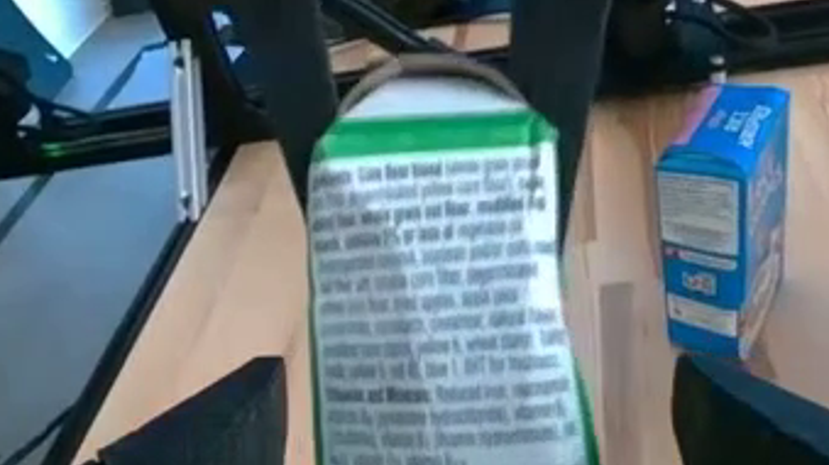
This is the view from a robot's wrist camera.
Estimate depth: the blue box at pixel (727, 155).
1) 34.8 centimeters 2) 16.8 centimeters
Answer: 1) 34.8 centimeters
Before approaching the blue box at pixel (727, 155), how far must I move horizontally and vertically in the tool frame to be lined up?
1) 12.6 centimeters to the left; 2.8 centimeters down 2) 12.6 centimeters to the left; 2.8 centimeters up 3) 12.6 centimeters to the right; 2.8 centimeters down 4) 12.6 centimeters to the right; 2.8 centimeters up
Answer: 3) 12.6 centimeters to the right; 2.8 centimeters down
